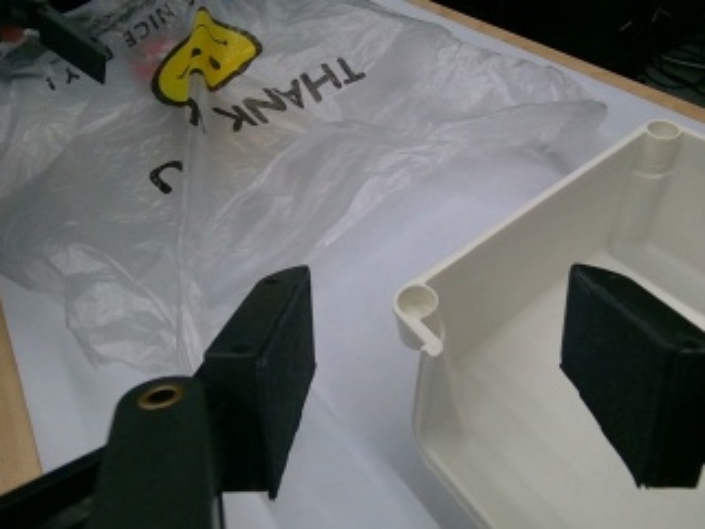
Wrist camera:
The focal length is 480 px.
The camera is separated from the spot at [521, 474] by 22.0 cm.
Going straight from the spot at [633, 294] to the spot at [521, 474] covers 17.1 cm.
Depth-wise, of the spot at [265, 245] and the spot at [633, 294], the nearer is the spot at [633, 294].
